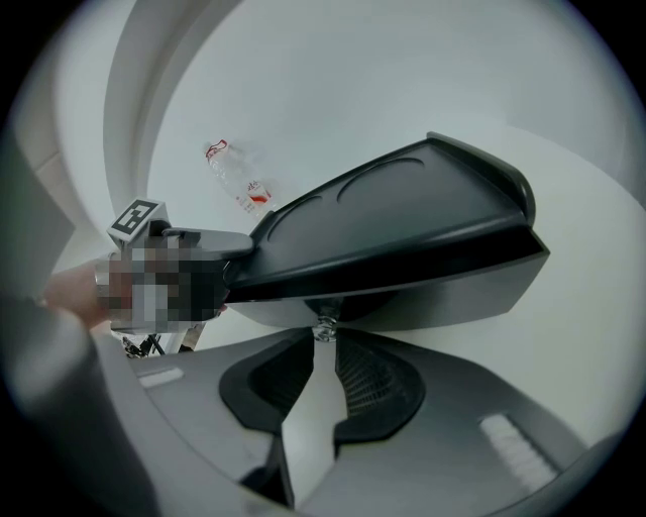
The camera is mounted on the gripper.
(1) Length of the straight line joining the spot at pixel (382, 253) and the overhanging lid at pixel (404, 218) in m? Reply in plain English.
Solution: Best guess: 0.028 meters.
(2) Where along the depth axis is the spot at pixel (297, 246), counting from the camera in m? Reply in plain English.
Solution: It's roughly 0.124 meters from the lens.
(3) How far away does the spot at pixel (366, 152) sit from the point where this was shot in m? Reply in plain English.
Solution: Roughly 0.316 meters.
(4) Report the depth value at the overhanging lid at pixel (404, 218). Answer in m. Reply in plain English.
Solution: The camera is 0.084 meters from the overhanging lid at pixel (404, 218).
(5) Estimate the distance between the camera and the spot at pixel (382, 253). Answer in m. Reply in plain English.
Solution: 0.077 meters from the camera.
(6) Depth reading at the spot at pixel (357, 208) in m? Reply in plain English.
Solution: It's roughly 0.114 meters from the lens.
